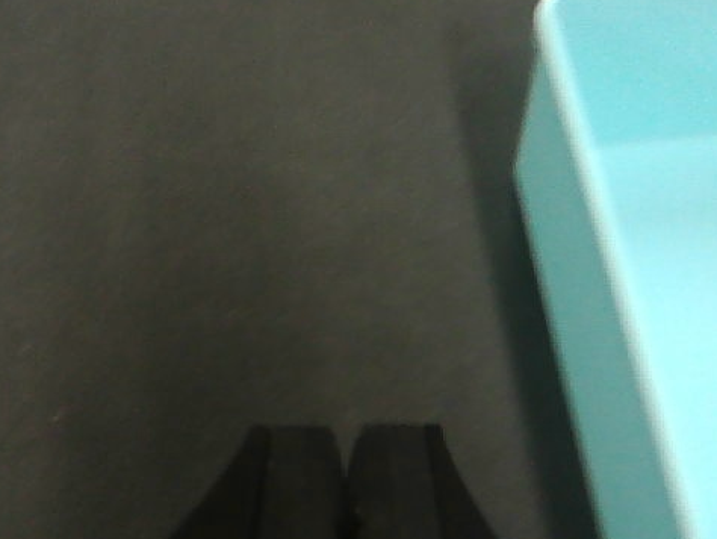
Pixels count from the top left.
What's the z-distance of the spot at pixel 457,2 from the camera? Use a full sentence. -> In camera coordinates, the spot at pixel 457,2 has a depth of 362 mm.
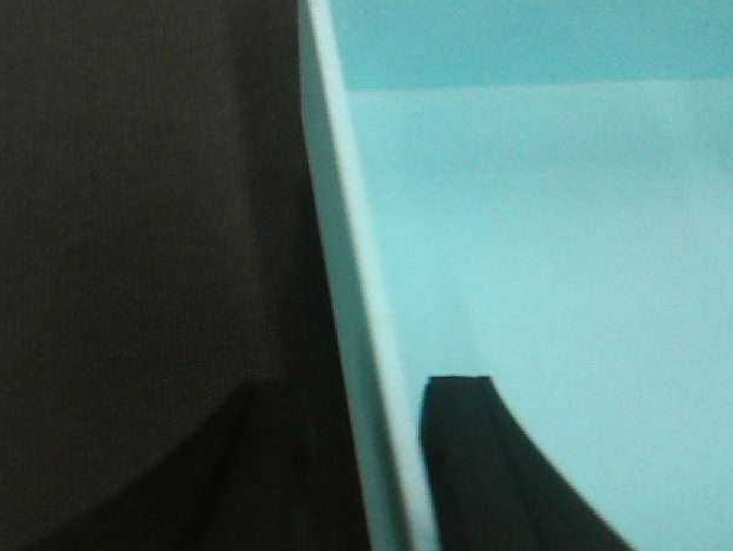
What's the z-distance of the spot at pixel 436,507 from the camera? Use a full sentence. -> In camera coordinates, the spot at pixel 436,507 has a depth of 84 mm.
